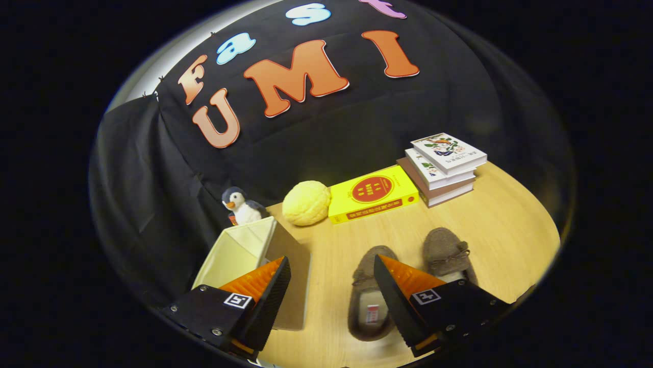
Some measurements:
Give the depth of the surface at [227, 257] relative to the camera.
about 33.1 cm
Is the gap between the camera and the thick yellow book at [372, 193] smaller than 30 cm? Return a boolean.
false
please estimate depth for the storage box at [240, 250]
about 38.1 cm
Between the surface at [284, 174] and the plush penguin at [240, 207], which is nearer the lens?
the plush penguin at [240, 207]
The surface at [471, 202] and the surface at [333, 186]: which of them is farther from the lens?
the surface at [333, 186]
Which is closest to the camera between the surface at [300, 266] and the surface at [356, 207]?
the surface at [300, 266]
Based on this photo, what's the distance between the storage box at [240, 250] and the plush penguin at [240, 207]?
about 22.3 cm
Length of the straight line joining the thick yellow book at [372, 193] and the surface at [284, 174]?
about 44.2 cm
